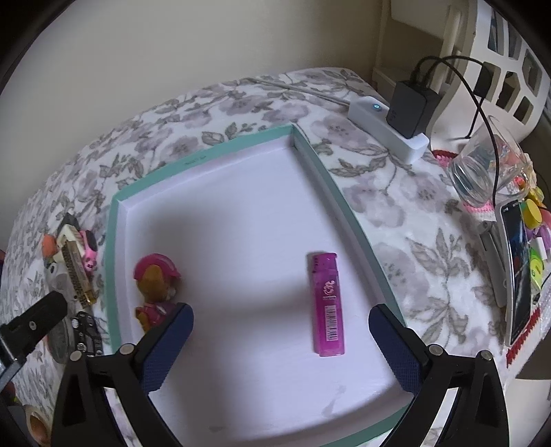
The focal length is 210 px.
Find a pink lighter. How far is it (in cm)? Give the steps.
Location: (327, 303)
Opposite edges: (313, 305), (341, 303)
Size in the image = sqrt((341 - 313)^2 + (305 - 303)^2) = 28 px
Real size: about 2.1 cm
Distance from the camera = focal length * real size / size in the image = 210 * 2.1 / 28 = 15.8 cm
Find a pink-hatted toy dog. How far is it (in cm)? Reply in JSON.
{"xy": [155, 285], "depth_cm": 13.8}
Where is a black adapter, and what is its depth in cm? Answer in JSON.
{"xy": [410, 107], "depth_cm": 16.0}
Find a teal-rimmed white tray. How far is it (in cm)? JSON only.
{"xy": [220, 155], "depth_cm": 21.2}
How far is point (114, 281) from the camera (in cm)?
16.1
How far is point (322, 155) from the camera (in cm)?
22.5
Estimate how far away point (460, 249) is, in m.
0.167
